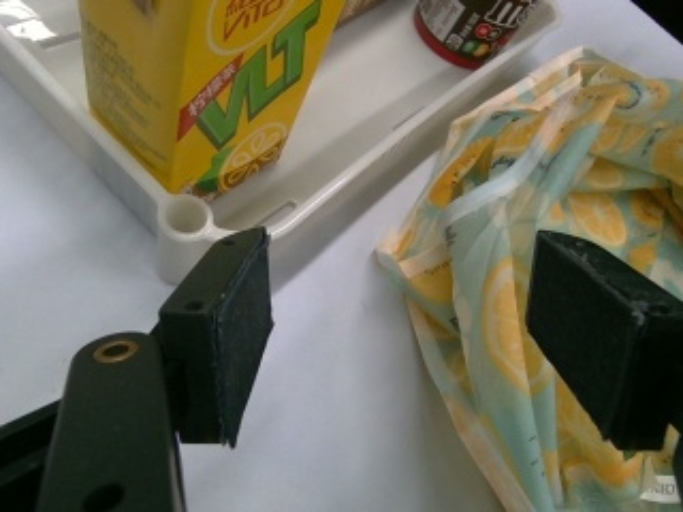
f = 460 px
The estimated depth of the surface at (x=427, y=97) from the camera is 28 centimeters.
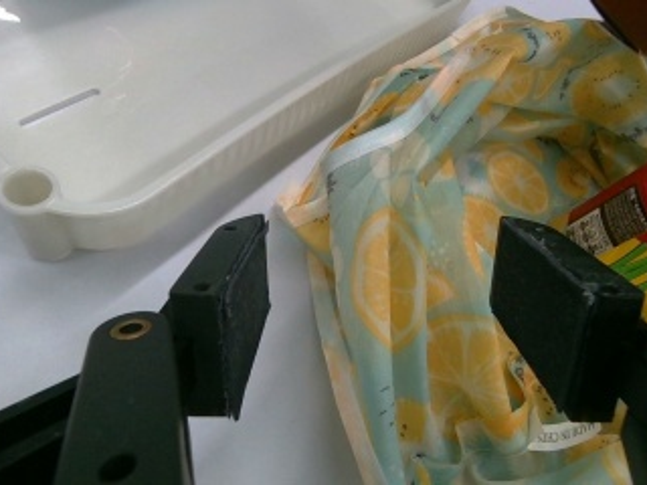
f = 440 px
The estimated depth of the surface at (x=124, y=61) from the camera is 21 centimeters.
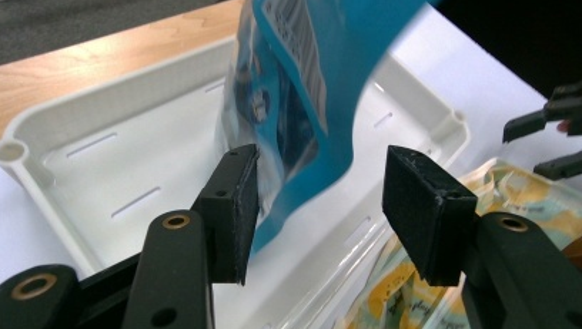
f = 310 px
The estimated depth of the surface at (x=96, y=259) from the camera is 19 centimeters.
